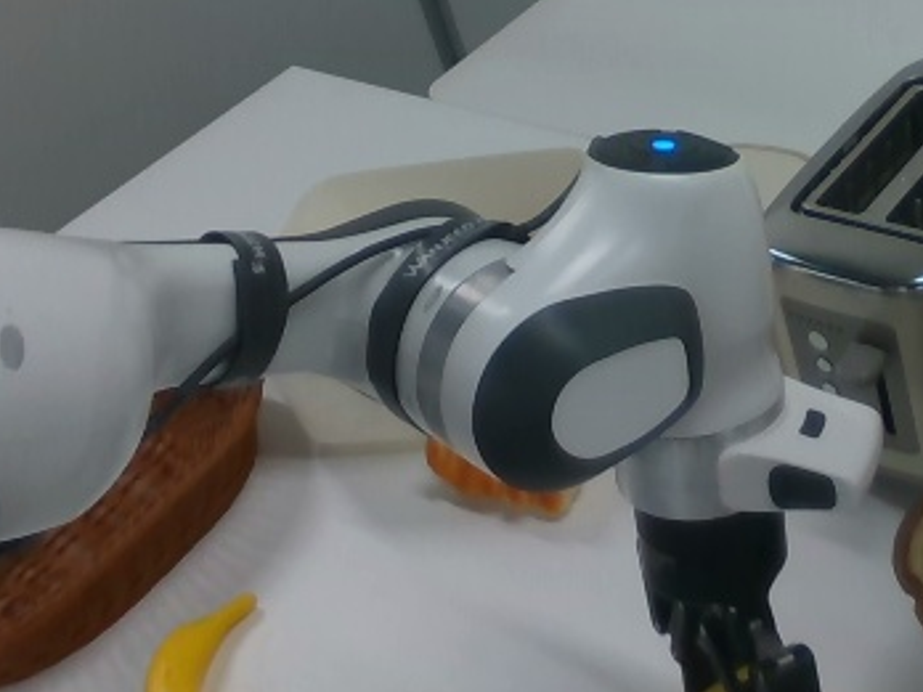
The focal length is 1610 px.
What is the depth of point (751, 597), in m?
0.790
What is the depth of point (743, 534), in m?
0.776
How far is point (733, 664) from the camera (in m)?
0.812
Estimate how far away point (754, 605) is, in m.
0.793
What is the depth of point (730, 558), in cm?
77.8
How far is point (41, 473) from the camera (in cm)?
52.4
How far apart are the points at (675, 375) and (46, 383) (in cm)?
26.9
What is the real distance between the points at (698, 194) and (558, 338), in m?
0.092
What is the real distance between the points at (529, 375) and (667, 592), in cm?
19.2
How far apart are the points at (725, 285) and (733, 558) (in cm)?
14.9
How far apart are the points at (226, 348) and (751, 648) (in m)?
0.298
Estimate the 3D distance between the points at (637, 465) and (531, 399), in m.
0.118
